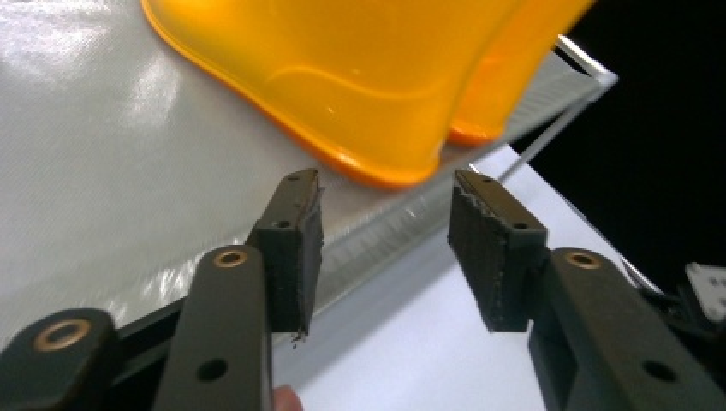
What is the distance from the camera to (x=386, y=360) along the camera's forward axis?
0.329m

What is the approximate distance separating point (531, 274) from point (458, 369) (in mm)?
304

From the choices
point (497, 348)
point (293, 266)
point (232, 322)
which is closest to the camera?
point (232, 322)

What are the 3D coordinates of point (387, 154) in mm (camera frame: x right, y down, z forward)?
(12, -24, 178)

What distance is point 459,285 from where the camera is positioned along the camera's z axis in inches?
15.58

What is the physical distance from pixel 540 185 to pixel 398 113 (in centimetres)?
43.3

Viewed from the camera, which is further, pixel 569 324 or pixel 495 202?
pixel 495 202

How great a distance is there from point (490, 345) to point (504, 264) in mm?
331

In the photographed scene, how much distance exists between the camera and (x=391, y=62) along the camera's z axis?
0.502ft

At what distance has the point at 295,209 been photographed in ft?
0.283

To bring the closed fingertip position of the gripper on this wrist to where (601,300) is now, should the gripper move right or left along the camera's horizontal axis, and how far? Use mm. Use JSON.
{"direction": "right", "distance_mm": 35}

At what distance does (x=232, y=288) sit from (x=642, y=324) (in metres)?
0.067

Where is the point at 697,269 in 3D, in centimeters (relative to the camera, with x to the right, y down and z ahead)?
(30.5, 5.8, 33.6)

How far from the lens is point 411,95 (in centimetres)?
16.1

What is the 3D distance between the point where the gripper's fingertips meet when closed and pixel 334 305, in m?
0.252

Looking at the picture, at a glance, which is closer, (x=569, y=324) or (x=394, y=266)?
(x=569, y=324)

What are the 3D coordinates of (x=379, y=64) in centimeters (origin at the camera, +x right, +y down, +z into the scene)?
(0.7, -5.9, 15.5)

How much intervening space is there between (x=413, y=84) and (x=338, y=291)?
0.755 feet

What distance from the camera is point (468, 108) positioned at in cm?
20.4

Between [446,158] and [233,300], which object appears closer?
[233,300]

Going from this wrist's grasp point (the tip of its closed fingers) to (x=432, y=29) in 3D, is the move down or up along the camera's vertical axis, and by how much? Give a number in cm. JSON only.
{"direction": "up", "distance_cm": 6.3}

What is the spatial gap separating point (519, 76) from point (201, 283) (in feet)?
0.626

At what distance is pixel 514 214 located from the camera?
3.30 inches

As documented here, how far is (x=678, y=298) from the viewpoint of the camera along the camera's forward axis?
1.170 ft

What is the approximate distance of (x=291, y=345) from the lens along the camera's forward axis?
307 mm

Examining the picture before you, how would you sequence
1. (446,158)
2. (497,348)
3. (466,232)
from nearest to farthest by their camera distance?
1. (466,232)
2. (446,158)
3. (497,348)

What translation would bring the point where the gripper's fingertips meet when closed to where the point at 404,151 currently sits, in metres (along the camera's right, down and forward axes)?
(0.015, -0.021, 0.069)
